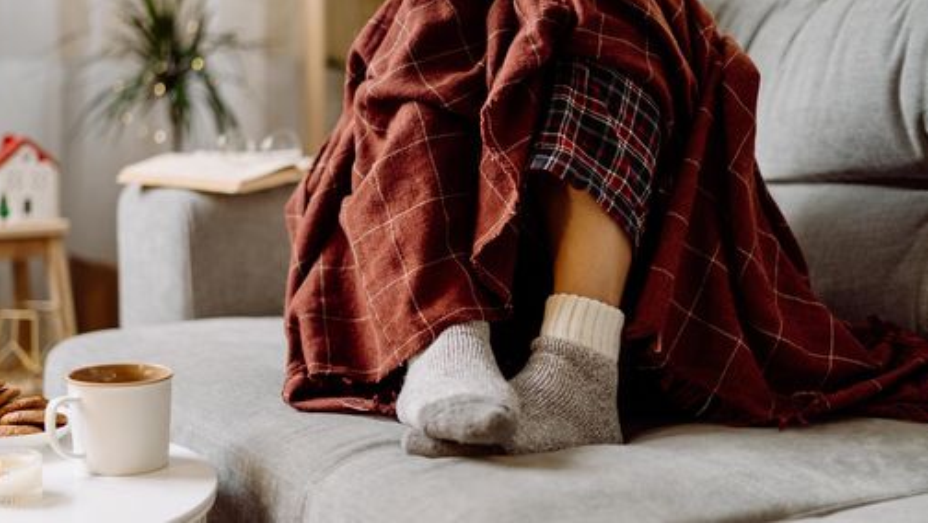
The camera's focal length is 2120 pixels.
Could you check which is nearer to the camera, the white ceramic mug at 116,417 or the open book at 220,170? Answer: The white ceramic mug.
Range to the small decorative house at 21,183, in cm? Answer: 346 centimeters.
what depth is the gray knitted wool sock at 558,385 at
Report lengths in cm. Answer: 208 centimeters.
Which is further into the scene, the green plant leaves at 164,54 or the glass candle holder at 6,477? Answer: The green plant leaves.
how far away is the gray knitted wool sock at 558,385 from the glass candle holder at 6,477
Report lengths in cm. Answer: 54 centimeters.
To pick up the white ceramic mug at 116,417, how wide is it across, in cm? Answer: 12 centimeters.
